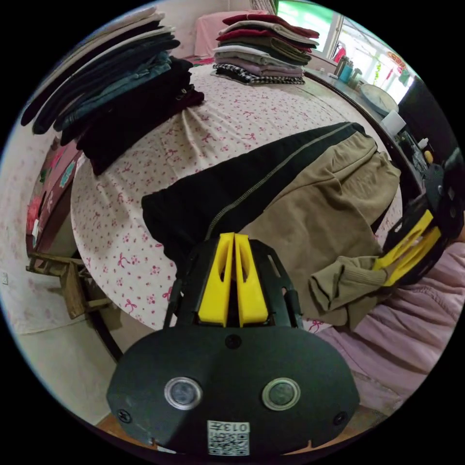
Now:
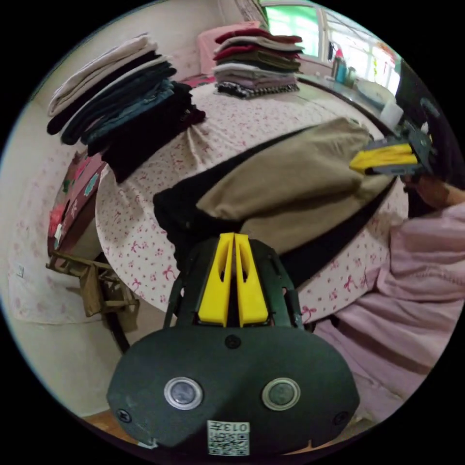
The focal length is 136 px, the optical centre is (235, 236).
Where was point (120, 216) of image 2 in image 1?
[99, 219]
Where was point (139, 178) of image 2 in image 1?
[121, 169]
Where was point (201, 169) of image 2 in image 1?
[202, 165]
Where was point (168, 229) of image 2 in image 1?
[164, 242]
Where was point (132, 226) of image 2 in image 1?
[116, 233]
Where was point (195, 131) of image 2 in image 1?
[192, 116]
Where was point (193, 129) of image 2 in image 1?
[189, 112]
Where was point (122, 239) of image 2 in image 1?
[105, 249]
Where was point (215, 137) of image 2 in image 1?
[217, 125]
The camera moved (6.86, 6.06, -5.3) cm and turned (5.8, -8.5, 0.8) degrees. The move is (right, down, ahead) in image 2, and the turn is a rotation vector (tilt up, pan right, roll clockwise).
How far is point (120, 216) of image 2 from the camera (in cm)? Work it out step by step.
Same point in image 1: (99, 219)
Lens distortion: too large to triangulate
Estimated depth ≈ 39.7 cm
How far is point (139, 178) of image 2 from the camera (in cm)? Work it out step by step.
Same point in image 1: (121, 169)
Lens distortion: too large to triangulate
Estimated depth ≈ 43.7 cm
